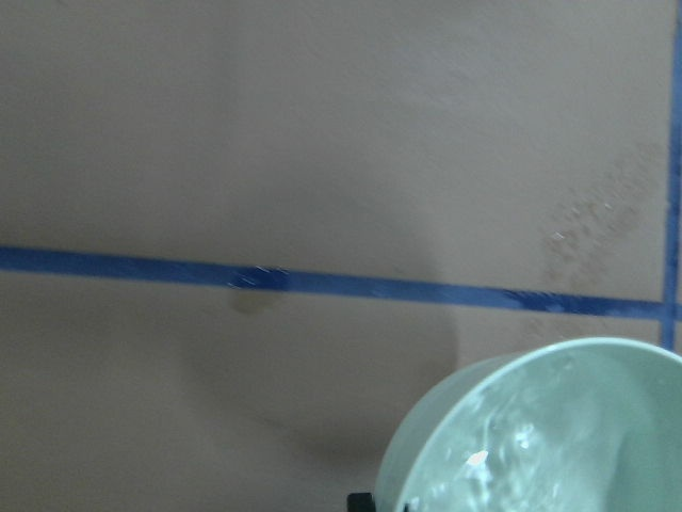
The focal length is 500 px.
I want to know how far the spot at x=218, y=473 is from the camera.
205 mm
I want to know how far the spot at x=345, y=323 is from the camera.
220 mm
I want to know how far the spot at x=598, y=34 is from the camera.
259 mm
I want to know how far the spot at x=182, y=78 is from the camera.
207 mm
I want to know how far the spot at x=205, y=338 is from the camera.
205 mm
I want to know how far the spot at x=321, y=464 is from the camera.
215 mm
